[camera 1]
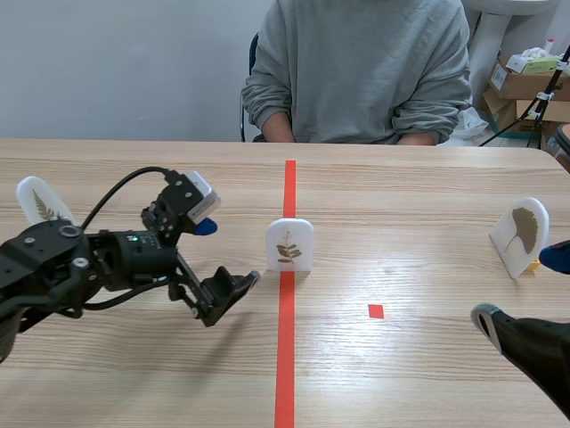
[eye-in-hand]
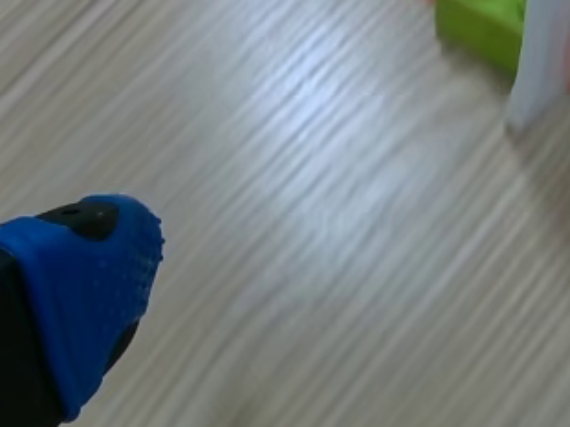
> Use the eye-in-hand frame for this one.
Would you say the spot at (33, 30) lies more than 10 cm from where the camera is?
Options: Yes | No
Yes
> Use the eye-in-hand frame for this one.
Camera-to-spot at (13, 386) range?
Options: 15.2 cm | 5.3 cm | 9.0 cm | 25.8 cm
9.0 cm
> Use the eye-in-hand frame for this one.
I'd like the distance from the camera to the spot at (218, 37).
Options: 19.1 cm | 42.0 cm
19.1 cm
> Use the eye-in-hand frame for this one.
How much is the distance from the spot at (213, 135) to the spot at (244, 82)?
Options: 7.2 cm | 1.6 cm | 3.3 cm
1.6 cm
